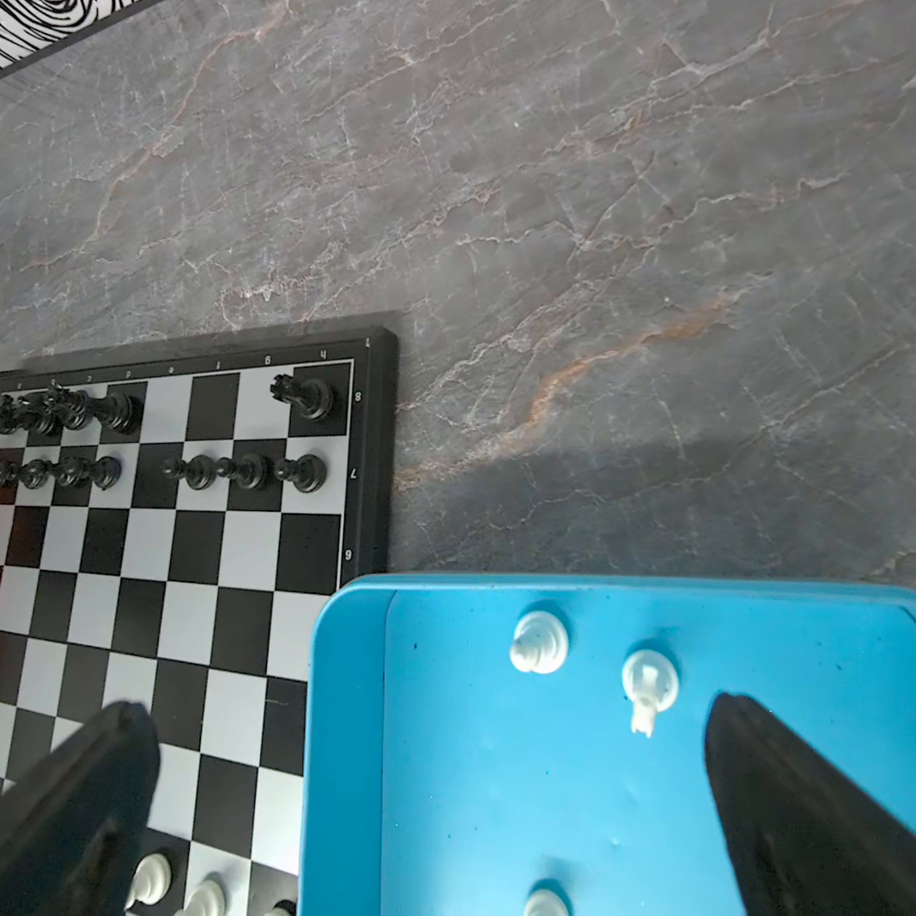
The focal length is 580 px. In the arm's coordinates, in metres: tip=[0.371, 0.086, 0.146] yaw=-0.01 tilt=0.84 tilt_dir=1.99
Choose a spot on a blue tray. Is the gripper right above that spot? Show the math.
Blue tray: at (483, 781)
Spot straight below the gripper: (573, 642)
Error right in the image ≈ -0.038 m
Error up in the image ≈ -0.047 m
Image right, in the arm's axes = (cos(yaw), sin(yaw)) = (cos(-0.01), sin(-0.01)) = (1.000, -0.010)
Image up, in the arm's axes = (-sin(yaw), cos(yaw)) = (0.010, 1.000)
Move = error right * image right + error up * image up = -0.038 * (1.000, -0.010) + (-0.047) * (0.010, 1.000) = (-0.038, -0.047) m
Goal = tip + move = (0.371, 0.086) + (-0.038, -0.047) = (0.333, 0.039) m
Length of the move = sqrt((-0.038)^2 + (-0.047)^2) = 0.060 m
Lined up (within 0.02 m)? 0.060 >= 0.02, so no
